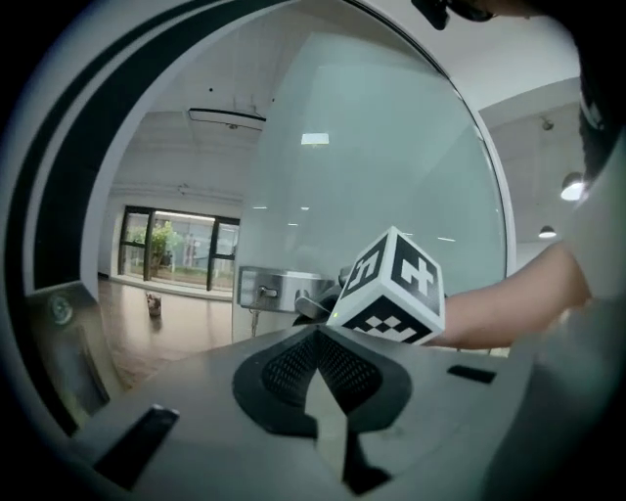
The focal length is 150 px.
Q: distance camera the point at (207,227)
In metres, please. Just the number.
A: 2.938
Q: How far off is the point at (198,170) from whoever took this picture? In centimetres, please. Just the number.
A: 248.4
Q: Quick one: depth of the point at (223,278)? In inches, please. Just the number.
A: 121.9
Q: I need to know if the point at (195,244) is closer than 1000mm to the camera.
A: no
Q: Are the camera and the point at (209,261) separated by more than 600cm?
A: no
